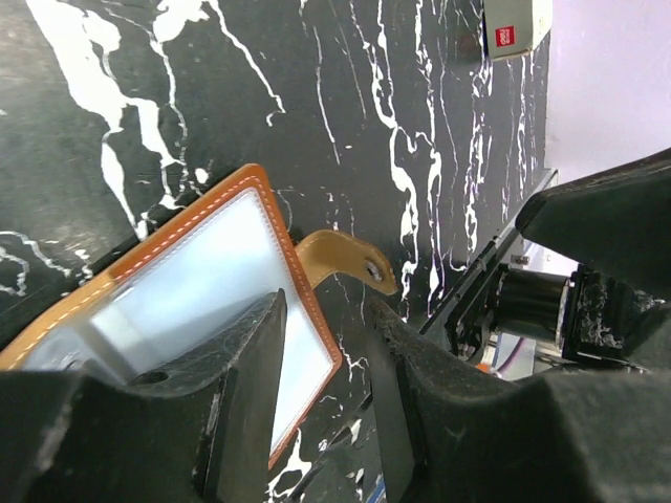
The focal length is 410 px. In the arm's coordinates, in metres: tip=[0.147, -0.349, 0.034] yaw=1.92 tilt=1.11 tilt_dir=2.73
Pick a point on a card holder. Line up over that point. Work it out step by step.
Card holder: pixel (185, 283)
Where the gripper would land: (289, 299)
Offset right in the picture ≈ -0.045 m
Offset up in the picture ≈ 0.015 m
Picture right, in the arm's axes = (cos(yaw), sin(yaw)) = (cos(1.92), sin(1.92)) = (-0.342, 0.940)
Picture up, in the arm's axes = (-sin(yaw), cos(yaw)) = (-0.940, -0.342)
Move = offset right * picture right + offset up * picture up = -0.045 * (-0.342, 0.940) + 0.015 * (-0.940, -0.342) = (0.001, -0.047) m
Goal = tip + move = (0.147, -0.349) + (0.001, -0.047) = (0.148, -0.396) m
Length of the move = sqrt(0.001^2 + (-0.047)^2) = 0.047 m
Lined up before the move (within 0.02 m)? 0.047 >= 0.02, so no
